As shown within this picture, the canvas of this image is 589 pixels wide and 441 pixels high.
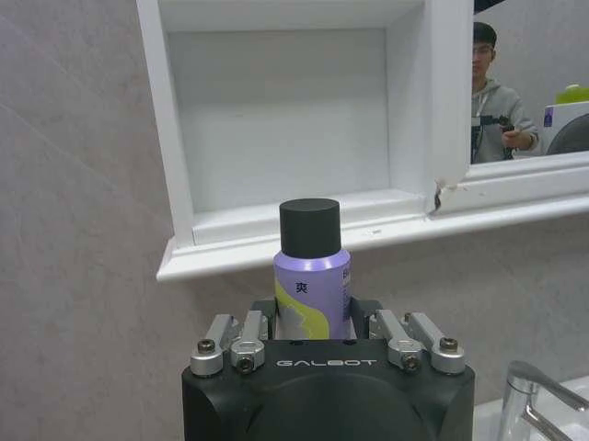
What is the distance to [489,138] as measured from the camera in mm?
446

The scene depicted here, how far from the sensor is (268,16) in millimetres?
381

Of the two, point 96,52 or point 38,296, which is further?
point 38,296

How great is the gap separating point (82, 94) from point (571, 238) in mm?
756

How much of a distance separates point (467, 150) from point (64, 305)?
1.673ft

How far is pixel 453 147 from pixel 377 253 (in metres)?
0.190

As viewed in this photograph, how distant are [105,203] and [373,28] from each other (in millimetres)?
395

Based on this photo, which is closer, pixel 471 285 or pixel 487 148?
pixel 487 148

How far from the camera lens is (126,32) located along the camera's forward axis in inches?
15.71

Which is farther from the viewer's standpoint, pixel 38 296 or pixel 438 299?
pixel 438 299

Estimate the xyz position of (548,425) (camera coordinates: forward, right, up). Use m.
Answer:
(0.510, 0.357, -0.285)

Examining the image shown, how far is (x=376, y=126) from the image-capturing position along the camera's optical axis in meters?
0.483

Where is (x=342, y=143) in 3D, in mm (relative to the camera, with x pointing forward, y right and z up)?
(479, 61, 109)

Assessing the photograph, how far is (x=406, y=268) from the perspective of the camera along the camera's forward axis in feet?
1.782

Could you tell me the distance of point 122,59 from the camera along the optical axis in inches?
15.91

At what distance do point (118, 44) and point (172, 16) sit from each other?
88mm

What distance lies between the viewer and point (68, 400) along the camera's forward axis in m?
0.465

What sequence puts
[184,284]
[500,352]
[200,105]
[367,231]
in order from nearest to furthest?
1. [367,231]
2. [200,105]
3. [184,284]
4. [500,352]

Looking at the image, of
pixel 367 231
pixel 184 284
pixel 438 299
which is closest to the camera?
pixel 367 231

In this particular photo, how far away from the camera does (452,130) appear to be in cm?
38.9

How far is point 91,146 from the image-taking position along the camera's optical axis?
414 mm

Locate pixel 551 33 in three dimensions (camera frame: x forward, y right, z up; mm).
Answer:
(460, 328, 248)

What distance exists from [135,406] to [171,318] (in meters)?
0.136
